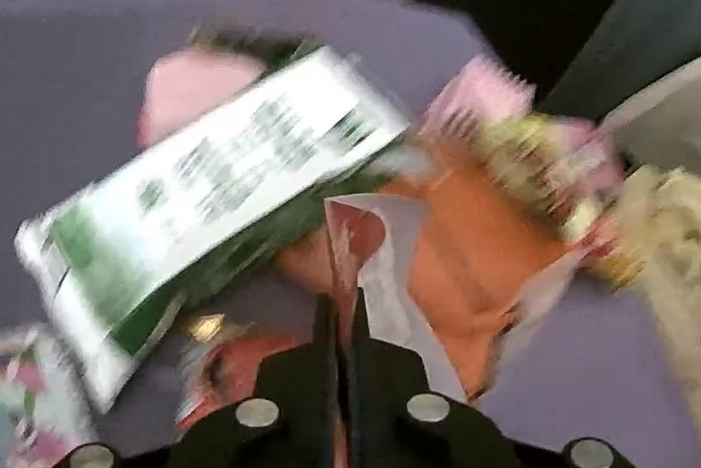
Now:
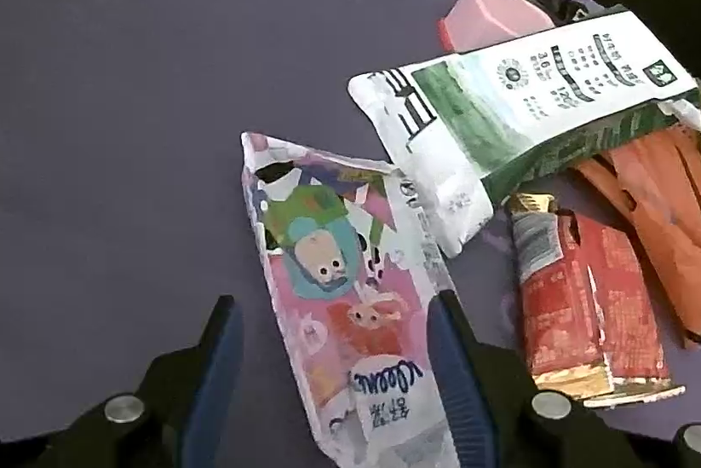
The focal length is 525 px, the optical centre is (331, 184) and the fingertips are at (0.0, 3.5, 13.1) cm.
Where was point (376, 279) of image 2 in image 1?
[29, 451]
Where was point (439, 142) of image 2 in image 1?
[71, 300]
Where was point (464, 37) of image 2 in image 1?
[153, 130]
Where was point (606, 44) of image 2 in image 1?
[276, 113]
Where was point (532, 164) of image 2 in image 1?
[173, 299]
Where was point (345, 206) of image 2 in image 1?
out of view
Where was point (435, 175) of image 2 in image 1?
[78, 332]
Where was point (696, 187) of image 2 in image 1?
[448, 241]
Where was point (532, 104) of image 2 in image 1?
[170, 229]
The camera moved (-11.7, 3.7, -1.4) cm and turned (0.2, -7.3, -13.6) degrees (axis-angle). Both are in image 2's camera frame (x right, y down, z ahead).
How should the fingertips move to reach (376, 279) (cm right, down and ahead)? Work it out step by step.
Same point in image 1: (29, 451)
Lens distortion: too large to triangulate
Estimated depth ≈ 15.7 cm
Right of the camera = (x - centre x) · depth / focal length = (376 - 331) · 15.7 / 525 = 1.3 cm
Down from the camera = (y - centre y) · depth / focal length = (279 - 184) · 15.7 / 525 = 2.8 cm
From the fingertips = (right, down, depth) - fingertips = (1.3, 2.8, 15.7) - (0.0, 3.5, 13.1) = (1.3, -0.7, 2.6) cm
Would the fingertips close on that exact spot? no
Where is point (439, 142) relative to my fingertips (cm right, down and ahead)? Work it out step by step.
Same point in image 1: (71, 300)
Lens distortion: too large to triangulate
Estimated depth ≈ 19.1 cm
Right of the camera = (x - centre x) · depth / focal length = (439 - 331) · 19.1 / 525 = 3.9 cm
Down from the camera = (y - centre y) · depth / focal length = (142 - 184) · 19.1 / 525 = -1.5 cm
From the fingertips = (right, down, depth) - fingertips = (3.9, -1.5, 19.1) - (0.0, 3.5, 13.1) = (3.9, -5.0, 6.0) cm
Would the fingertips close on that exact spot? no
